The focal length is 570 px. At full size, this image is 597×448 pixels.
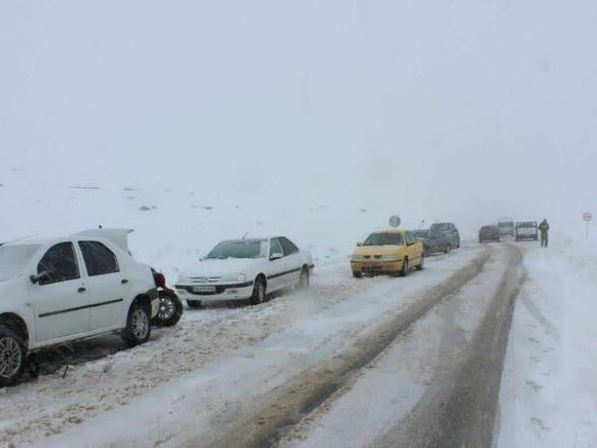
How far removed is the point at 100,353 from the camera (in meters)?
7.76

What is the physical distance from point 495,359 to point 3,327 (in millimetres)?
5515

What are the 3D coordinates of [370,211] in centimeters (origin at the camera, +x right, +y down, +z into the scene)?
(840, -149, 6656)

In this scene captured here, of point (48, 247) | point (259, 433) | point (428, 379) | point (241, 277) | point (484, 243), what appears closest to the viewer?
point (259, 433)

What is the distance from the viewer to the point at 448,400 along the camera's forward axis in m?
5.30

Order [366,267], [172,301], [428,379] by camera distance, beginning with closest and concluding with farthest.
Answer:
[428,379] < [172,301] < [366,267]

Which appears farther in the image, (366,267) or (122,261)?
(366,267)

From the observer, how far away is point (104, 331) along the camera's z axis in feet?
24.6

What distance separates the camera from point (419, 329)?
336 inches

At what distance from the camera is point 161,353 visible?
24.5ft

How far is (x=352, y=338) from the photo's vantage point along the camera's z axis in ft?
26.3

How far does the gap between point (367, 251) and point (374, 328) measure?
834cm

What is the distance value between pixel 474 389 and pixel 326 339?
276 centimetres

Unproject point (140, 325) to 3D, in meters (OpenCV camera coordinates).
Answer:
(-2.32, 1.49, 8.31)

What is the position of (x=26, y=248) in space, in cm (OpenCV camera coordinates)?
(-338, 30, 702)

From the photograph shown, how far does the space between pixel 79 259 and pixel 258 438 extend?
403 centimetres

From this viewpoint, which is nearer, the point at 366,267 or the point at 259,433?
the point at 259,433

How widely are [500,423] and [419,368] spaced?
1748 mm

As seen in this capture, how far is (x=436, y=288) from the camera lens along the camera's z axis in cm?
1333

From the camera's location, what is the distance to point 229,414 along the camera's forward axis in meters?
5.02

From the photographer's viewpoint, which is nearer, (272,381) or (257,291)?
(272,381)

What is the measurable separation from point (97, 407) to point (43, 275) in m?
2.02

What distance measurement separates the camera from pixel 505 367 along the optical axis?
6352mm
